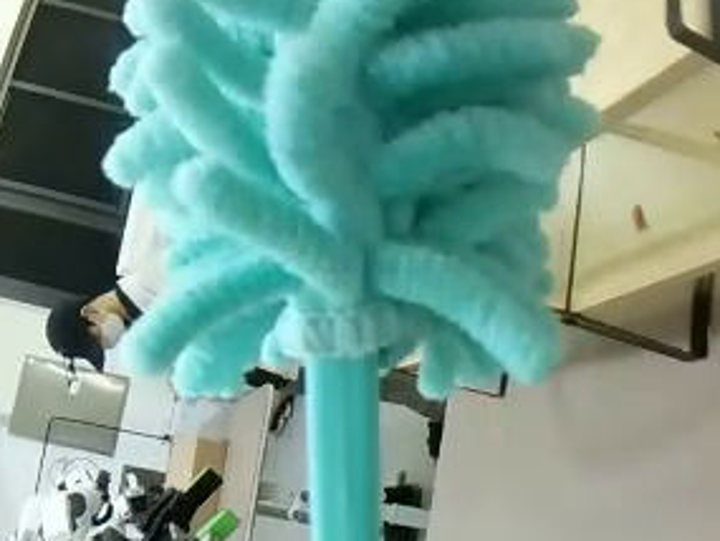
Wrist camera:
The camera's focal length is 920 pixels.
What's the camera depth reading for the point at (506, 418)?
Around 119.8 cm.

What's the range from the camera to the point at (251, 236)?
Roughly 11.0 cm.

Am I right that the point at (683, 446) is closer to the camera than the point at (597, 408), or not?
Yes

